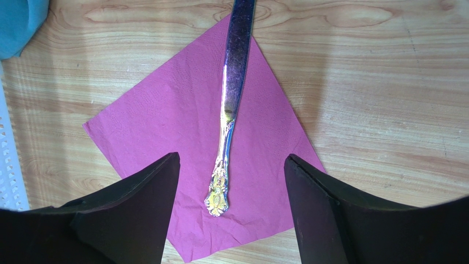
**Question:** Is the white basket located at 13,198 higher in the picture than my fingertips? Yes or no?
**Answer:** no

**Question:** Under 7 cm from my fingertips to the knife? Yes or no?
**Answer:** no

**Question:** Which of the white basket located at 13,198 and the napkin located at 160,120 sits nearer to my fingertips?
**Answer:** the napkin

